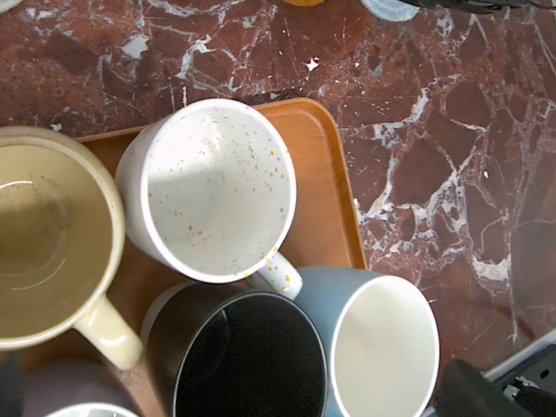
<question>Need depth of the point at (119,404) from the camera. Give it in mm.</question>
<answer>Roughly 204 millimeters</answer>
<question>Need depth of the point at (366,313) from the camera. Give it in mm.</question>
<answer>Roughly 310 millimeters</answer>
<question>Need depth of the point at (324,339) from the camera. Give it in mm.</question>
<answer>Roughly 256 millimeters</answer>
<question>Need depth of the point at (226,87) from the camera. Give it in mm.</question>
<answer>Roughly 330 millimeters</answer>
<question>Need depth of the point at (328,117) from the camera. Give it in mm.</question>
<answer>Roughly 367 millimeters</answer>
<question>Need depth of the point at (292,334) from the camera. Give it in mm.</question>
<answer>Roughly 265 millimeters</answer>
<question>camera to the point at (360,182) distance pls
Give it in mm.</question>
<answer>Roughly 403 millimeters</answer>
